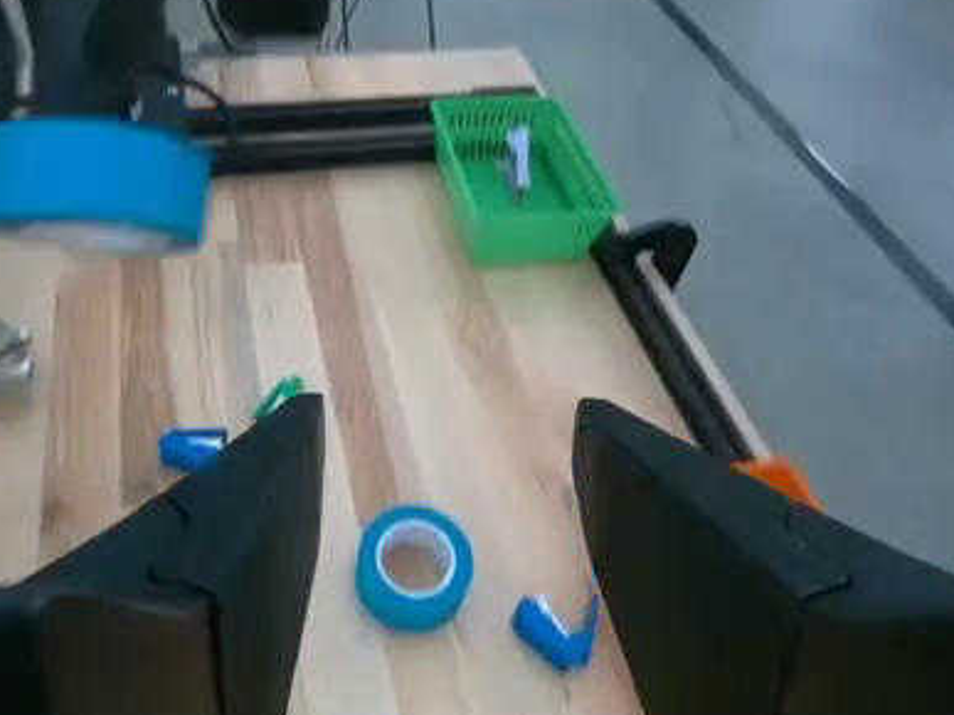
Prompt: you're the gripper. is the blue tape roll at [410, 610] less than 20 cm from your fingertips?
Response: no

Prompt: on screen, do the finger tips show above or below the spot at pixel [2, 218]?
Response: below

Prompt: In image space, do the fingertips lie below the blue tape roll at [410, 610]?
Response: no

